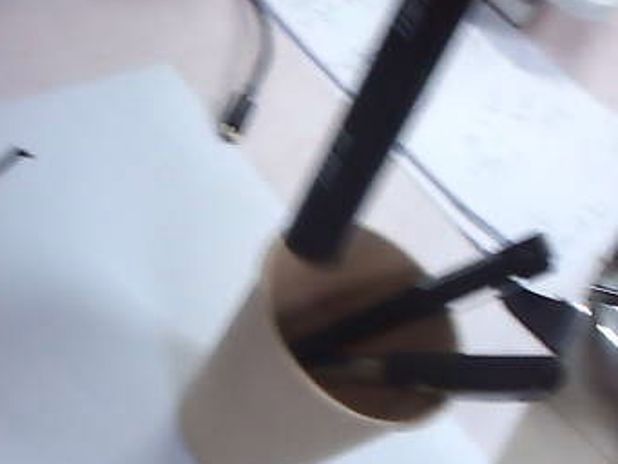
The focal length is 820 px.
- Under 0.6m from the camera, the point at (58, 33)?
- yes
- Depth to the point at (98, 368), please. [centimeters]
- 30.5cm
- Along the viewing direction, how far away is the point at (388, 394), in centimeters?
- 26.9cm
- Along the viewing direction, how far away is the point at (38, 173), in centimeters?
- 34.3cm
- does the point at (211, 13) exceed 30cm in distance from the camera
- yes
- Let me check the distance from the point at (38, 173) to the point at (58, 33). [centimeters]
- 8.8cm
